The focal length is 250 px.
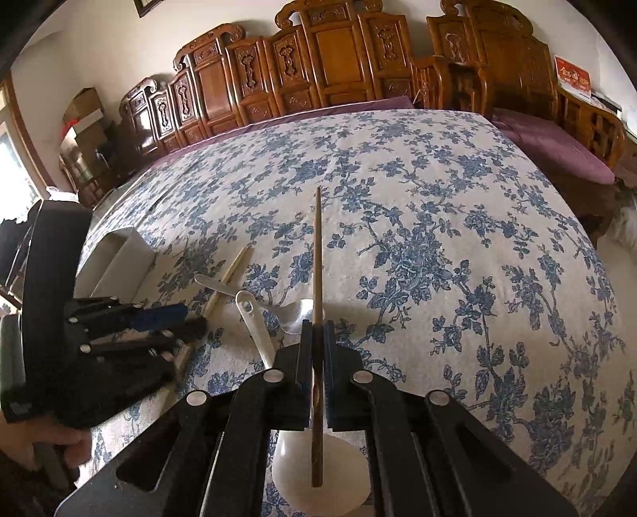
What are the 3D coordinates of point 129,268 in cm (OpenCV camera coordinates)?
(-23.6, 0.0, 24.2)

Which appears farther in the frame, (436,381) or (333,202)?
(333,202)

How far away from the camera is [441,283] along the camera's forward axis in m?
0.169

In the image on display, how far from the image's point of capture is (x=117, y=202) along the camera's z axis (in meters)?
0.586

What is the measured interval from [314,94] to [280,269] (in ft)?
3.702

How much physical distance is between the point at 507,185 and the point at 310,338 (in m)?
0.296

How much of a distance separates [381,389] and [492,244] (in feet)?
0.598

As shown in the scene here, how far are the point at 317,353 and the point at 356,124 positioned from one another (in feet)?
1.521

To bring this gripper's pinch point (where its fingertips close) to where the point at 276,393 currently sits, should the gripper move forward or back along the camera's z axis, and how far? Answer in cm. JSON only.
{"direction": "back", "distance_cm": 5.6}

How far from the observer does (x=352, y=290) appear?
186 mm

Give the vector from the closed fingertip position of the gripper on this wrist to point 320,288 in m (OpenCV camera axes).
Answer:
(0.001, -0.025, 0.011)

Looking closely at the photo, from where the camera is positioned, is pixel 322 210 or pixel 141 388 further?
pixel 322 210

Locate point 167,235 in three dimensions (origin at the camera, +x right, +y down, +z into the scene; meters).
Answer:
(-0.226, -0.050, 0.318)

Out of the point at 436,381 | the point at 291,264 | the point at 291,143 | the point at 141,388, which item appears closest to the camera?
the point at 141,388

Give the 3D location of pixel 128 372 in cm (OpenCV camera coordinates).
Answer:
(-9.9, 5.4, 9.2)

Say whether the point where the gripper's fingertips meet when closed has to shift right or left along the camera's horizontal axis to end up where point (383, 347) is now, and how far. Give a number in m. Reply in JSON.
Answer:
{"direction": "right", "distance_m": 0.043}

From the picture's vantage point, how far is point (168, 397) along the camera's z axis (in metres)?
0.155

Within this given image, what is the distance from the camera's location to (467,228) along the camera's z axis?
7.71 inches

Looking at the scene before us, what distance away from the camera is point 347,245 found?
217mm

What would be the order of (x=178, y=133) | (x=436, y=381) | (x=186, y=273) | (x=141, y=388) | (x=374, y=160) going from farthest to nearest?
(x=178, y=133) > (x=374, y=160) > (x=186, y=273) > (x=436, y=381) > (x=141, y=388)

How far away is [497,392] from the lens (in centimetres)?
10.8

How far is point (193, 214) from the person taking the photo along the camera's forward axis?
33.6 centimetres

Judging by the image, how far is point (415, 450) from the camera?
0.150ft

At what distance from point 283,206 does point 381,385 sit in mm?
243

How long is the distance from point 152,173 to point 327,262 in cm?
76.1

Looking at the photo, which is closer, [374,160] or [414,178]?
[414,178]

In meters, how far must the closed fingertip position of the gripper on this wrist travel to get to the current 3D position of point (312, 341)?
0.024
